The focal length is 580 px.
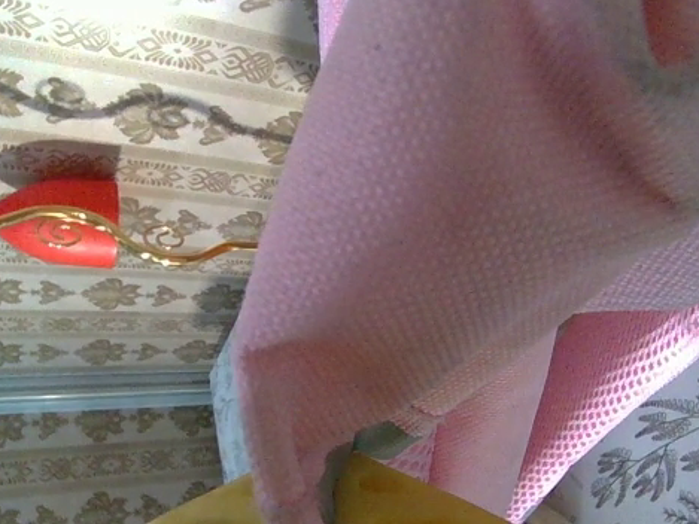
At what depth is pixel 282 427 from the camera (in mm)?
60

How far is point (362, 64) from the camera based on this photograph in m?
0.065

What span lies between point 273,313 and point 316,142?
0.020 m

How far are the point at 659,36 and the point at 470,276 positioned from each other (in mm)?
38

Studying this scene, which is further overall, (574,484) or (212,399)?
(212,399)

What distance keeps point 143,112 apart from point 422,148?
49.7cm

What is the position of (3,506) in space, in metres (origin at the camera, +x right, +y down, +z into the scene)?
(-0.449, 0.319, 0.715)

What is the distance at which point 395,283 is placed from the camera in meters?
0.067

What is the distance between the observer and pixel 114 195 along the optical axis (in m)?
0.523

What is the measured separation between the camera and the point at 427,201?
6.5cm

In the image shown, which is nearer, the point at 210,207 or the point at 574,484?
the point at 574,484

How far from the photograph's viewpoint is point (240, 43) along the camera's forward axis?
0.478 metres

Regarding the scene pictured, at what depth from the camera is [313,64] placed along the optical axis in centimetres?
51.1

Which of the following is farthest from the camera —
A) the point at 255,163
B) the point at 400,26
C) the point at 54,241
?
the point at 255,163

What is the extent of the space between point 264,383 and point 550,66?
1.86 inches

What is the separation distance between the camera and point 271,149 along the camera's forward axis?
0.578 meters

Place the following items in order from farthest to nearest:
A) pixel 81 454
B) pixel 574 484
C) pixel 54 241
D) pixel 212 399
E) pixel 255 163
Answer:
pixel 212 399 → pixel 81 454 → pixel 255 163 → pixel 54 241 → pixel 574 484

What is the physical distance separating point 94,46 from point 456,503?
0.475m

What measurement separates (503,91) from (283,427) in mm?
43

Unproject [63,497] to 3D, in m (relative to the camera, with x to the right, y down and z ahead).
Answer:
(-0.386, 0.319, 0.750)

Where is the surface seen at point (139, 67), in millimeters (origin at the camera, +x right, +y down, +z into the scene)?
(-174, -161, 471)

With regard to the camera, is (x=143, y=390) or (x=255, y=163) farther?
(x=143, y=390)

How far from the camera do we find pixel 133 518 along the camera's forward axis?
772mm
